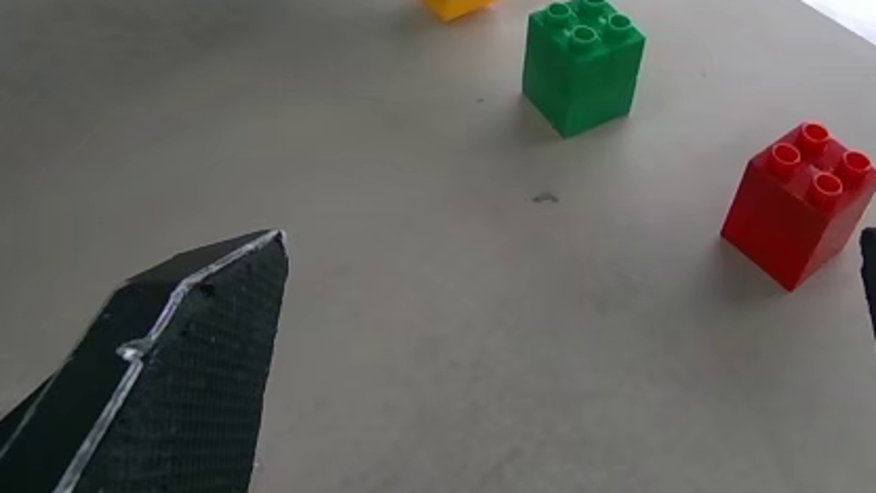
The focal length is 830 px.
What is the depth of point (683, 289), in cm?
26.6
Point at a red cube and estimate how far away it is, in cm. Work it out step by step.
Pixel: (803, 205)
Edges: (751, 260), (844, 145)
Size in the image = sqrt((844 - 751)**2 + (260 - 145)**2) = 148 px
Actual size ~ 4.7 cm
Distance = focal length * actual size / size in the image = 830 * 4.7 / 148 = 26.4 cm
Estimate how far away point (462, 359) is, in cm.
24.3
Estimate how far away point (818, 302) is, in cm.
26.6
